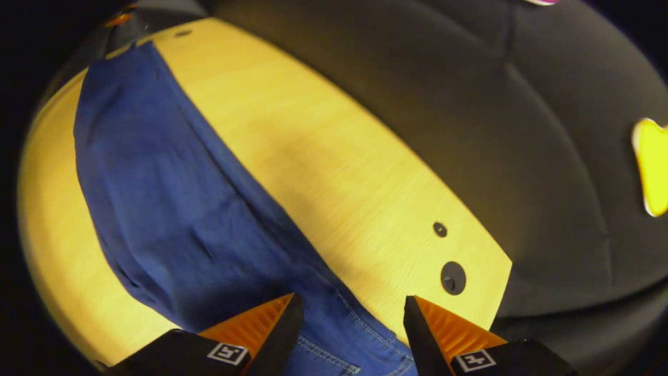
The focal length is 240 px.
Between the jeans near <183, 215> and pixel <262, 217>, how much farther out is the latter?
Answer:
Something like 4.2cm.
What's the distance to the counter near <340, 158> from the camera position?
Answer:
Estimated at 30.8cm.
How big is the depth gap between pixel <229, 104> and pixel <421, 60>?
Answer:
by 6.9cm
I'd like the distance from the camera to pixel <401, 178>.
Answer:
It's 32.7cm away.
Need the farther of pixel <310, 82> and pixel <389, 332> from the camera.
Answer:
It would be pixel <310, 82>.
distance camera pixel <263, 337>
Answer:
Estimated at 8.4cm.
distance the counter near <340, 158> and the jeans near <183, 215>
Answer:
roughly 21.0cm
